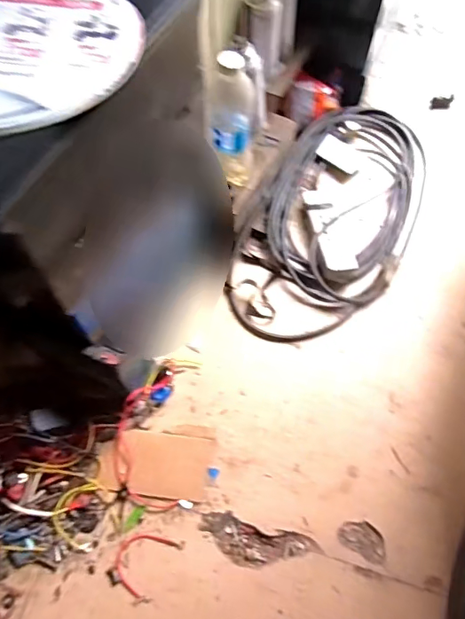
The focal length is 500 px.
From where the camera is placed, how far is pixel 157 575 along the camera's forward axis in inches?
27.38

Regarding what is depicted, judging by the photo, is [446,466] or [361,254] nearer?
[446,466]

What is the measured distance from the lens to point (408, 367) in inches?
32.70

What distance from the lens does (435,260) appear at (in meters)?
0.92

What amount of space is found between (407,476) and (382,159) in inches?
25.09

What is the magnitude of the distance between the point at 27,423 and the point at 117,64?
0.50 meters

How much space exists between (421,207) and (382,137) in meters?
0.19

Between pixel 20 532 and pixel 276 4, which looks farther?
pixel 276 4

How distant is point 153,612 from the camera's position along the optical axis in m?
0.68

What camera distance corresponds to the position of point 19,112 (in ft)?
1.30

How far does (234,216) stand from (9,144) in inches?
20.50

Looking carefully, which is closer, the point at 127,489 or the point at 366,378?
the point at 127,489

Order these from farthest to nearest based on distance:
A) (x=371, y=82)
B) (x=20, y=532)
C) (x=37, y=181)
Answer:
(x=371, y=82) → (x=20, y=532) → (x=37, y=181)

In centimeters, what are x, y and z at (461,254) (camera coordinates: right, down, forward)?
(42.8, -10.4, 92.7)

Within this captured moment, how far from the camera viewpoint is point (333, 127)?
105.3 cm

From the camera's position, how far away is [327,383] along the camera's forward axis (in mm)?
817

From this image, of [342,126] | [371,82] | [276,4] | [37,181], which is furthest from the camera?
[371,82]

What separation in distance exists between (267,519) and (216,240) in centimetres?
45.2

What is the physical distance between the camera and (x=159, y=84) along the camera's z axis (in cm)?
51.1

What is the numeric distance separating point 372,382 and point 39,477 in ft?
1.75

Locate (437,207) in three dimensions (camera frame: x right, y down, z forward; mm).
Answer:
(406, -204, 985)

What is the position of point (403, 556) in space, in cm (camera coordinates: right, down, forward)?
(24.4, 35.2, 70.6)

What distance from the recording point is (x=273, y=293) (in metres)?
0.89
